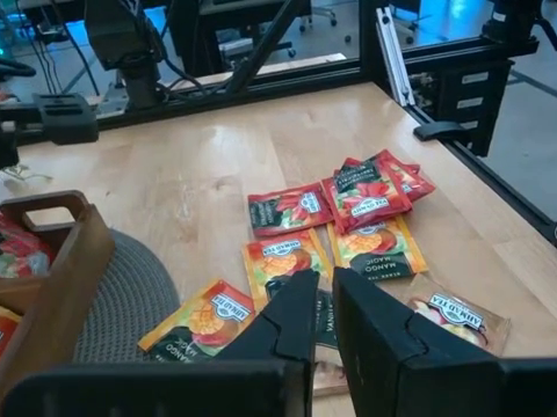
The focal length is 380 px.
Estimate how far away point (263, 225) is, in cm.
34.0
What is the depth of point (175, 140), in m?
0.516
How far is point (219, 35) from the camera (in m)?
1.050
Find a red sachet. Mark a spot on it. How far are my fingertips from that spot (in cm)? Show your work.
Where the fingertips would meet: at (320, 279), depth ≈ 11.0 cm
Red sachet: at (288, 210), depth ≈ 35.2 cm
Forward = object depth - fingertip depth = 35.2 - 11.0 = 24.2 cm
Right of the fingertips ≈ -0.7 cm
Down from the fingertips ≈ -2.2 cm
Straight-line distance = √(forward² + right² + down²) = √(24.2² + (-0.7)² + (-2.2)²) = 24.3 cm
